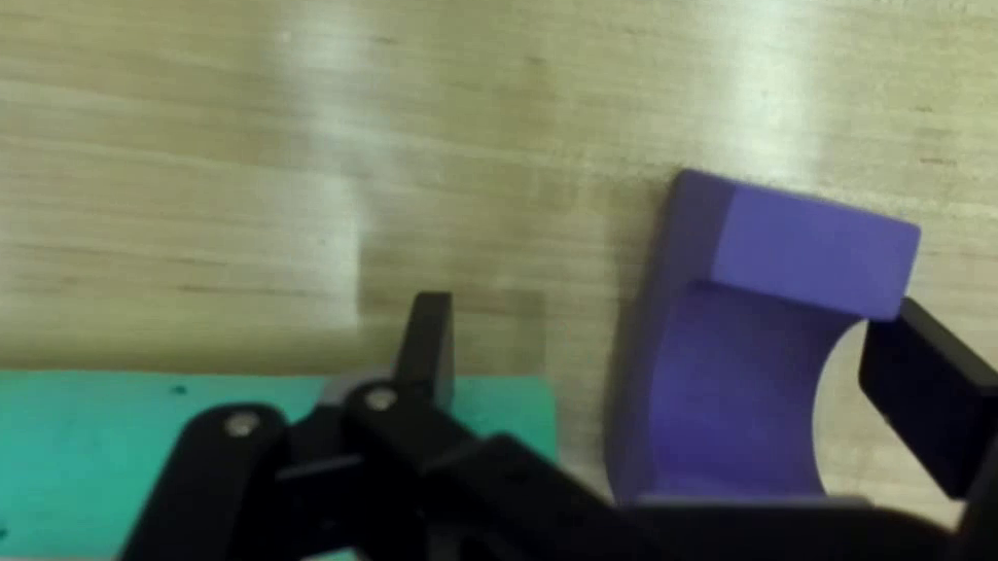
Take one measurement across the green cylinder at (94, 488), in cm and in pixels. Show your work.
Real size ≈ 3.7 cm
Edges: (94, 372), (94, 557)
Size in pixels = 557 − 372 = 185 px
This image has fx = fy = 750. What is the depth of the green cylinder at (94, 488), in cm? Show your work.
Distance from the camera = focal length × real size ÷ size in pixels = 750 × 3.7 ÷ 185 = 15.0 cm
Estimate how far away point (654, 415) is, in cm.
15.6
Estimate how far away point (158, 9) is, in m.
0.165
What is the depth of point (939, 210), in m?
0.181
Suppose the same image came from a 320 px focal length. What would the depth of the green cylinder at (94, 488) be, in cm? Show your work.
Distance from the camera = focal length × real size ÷ size in pixels = 320 × 3.7 ÷ 185 = 6.4 cm
